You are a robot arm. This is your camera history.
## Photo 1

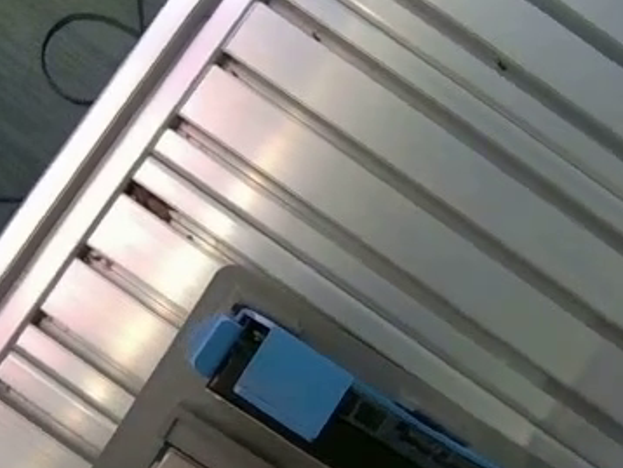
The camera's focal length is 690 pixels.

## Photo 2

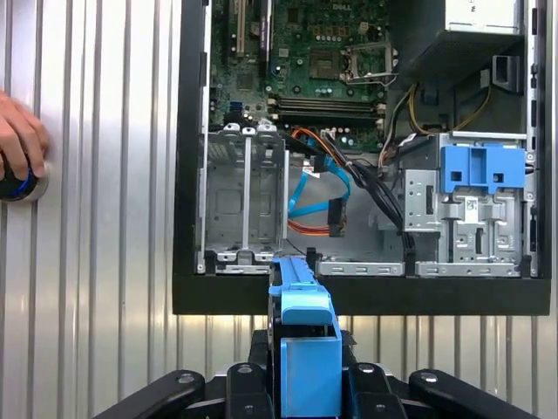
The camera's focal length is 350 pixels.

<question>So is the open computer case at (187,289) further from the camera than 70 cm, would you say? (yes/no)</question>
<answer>No.</answer>
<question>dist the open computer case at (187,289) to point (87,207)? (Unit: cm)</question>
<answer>25.7 cm.</answer>
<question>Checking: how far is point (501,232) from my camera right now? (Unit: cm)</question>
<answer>33.7 cm.</answer>
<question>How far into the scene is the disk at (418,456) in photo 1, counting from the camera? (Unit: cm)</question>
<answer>18.9 cm.</answer>
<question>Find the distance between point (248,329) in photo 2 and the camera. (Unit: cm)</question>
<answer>48.3 cm.</answer>
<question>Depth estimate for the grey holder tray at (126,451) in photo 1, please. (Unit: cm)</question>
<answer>32.4 cm.</answer>
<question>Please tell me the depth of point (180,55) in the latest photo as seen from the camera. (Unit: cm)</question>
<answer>31.0 cm.</answer>
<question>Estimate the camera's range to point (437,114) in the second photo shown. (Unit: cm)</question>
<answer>49.6 cm.</answer>
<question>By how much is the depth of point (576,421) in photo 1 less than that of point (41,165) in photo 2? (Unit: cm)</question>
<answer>9.3 cm.</answer>
